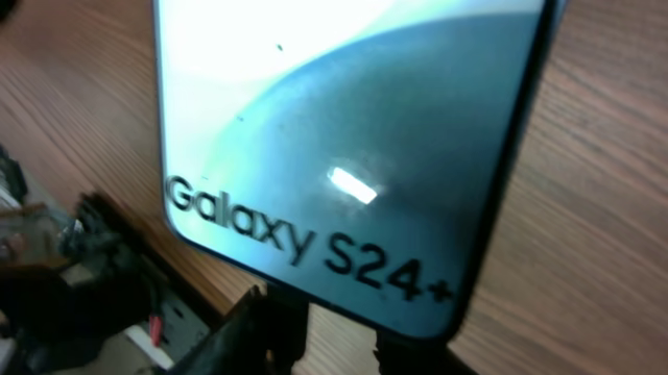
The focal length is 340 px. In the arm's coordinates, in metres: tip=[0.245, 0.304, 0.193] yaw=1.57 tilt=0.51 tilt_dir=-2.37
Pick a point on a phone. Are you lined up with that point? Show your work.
Phone: at (347, 103)
Going straight down, the gripper lands at: (330, 310)
Gap right in the image ≈ 0.015 m
Gap up in the image ≈ 0.052 m
Image right, in the arm's axes = (cos(yaw), sin(yaw)) = (cos(1.57), sin(1.57)) = (0.001, 1.000)
Image up, in the arm's axes = (-sin(yaw), cos(yaw)) = (-1.000, 0.001)
Move = gap right × image right + gap up × image up = 0.015 × (0.001, 1.000) + 0.052 × (-1.000, 0.001) = (-0.052, 0.015) m
Goal = tip + move = (0.245, 0.304) + (-0.052, 0.015) = (0.193, 0.319) m
Length of the move = √((-0.052)² + 0.015²) = 0.054 m
Lined up (within 0.02 m)? 0.054 ≥ 0.02, so no
